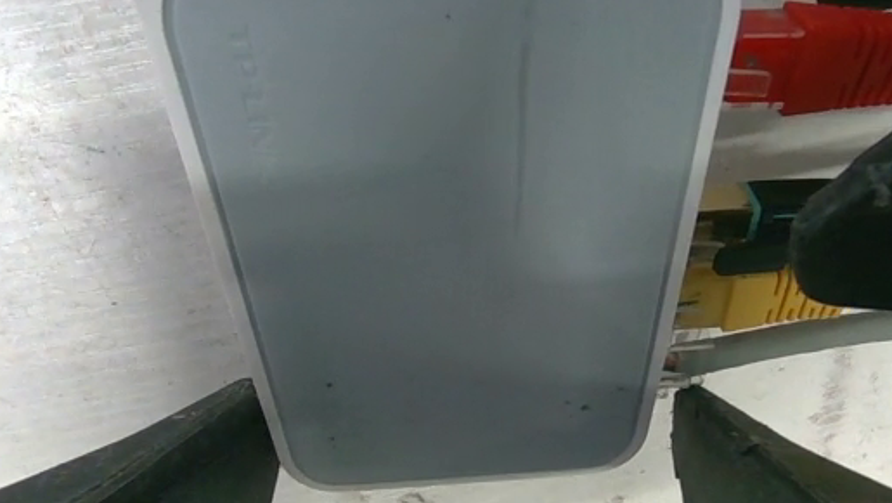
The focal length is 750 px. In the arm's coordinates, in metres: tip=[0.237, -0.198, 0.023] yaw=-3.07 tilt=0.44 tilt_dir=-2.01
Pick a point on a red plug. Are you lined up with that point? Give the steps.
Red plug: pixel (823, 58)
Spot straight below the gripper: (470, 396)
Error right in the image: about 0.045 m
Error up in the image: about 0.068 m
Image right, in the arm's axes = (cos(yaw), sin(yaw)) = (cos(-3.07), sin(-3.07)) = (-0.997, -0.072)
Image up, in the arm's axes = (-sin(yaw), cos(yaw)) = (0.072, -0.997)
Move = error right * image right + error up * image up = 0.045 * (-0.997, -0.072) + 0.068 * (0.072, -0.997) = (-0.040, -0.071) m
New position = tip + move = (0.237, -0.198) + (-0.040, -0.071) = (0.197, -0.269) m
Distance to move = sqrt((-0.040)^2 + (-0.071)^2) = 0.081 m
Lined up (within 0.02 m)? 0.081 >= 0.02, so no
